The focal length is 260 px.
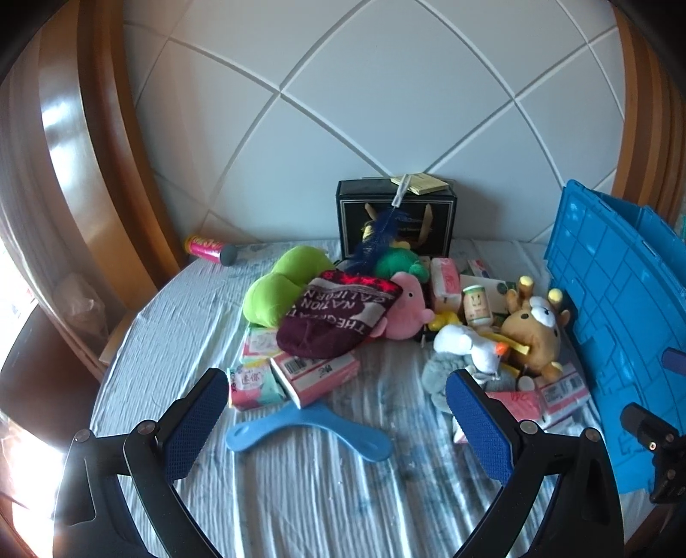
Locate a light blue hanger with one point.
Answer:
[301, 414]

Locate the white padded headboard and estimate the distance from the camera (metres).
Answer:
(386, 98), 0.501 metres

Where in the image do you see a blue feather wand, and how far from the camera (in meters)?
[377, 236], 0.532 meters

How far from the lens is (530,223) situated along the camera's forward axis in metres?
0.663

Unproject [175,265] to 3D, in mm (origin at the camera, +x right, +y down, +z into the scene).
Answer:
(-552, -93, 773)

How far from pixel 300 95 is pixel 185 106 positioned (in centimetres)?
33.8

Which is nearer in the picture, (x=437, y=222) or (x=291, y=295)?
(x=291, y=295)

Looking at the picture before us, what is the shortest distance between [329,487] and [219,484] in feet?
0.579

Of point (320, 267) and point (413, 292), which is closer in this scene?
point (413, 292)

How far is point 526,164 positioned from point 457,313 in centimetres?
51.5

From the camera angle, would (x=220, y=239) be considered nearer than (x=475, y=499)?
No

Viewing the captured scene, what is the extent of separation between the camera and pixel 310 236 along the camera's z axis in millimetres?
792

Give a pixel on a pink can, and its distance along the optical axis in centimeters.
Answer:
[209, 249], 70.5 centimeters

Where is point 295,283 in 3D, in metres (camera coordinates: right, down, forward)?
(-0.083, -0.019, 0.511)

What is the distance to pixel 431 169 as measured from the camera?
2.012 ft

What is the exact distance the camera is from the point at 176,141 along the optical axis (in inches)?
22.89

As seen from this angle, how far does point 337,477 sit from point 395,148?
705mm

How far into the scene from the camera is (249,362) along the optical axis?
43.1 centimetres

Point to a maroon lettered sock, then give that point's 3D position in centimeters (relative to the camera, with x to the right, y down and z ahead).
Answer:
[338,317], at (0.0, 3.8, 41.0)

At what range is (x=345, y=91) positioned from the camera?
49.7 cm

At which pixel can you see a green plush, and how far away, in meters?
(278, 287), 0.482 meters

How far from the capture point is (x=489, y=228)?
701 millimetres

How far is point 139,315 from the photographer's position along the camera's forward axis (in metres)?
0.604
